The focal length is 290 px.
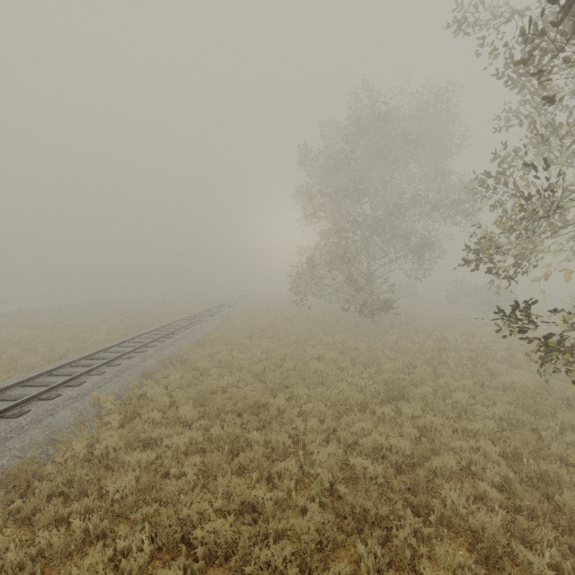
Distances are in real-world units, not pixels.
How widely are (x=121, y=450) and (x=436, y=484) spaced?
22.3ft

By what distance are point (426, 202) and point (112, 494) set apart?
70.8 feet

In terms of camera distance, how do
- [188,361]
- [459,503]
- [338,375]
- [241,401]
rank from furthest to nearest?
[188,361] > [338,375] > [241,401] > [459,503]

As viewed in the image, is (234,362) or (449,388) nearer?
(449,388)

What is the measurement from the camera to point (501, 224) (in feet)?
22.3

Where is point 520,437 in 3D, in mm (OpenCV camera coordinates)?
(5490, 3543, 6770)

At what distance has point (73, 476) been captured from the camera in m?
6.07

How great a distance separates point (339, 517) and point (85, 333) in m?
21.3

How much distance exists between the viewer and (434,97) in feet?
72.7

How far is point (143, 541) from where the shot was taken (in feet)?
15.1

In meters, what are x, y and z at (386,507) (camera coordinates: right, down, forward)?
(1.63, 3.60, 4.71)

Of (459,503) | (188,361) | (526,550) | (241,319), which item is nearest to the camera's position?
(526,550)

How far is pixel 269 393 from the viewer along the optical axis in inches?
375

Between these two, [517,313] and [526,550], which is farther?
[517,313]

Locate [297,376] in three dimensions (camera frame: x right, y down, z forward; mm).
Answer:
(405, 3505, 11273)

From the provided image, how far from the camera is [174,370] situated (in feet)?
41.6

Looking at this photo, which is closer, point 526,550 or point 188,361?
point 526,550

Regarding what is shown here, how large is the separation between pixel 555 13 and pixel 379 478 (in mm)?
11028

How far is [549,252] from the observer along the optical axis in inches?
269

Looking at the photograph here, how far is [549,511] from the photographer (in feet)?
17.4

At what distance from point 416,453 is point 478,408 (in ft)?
13.0
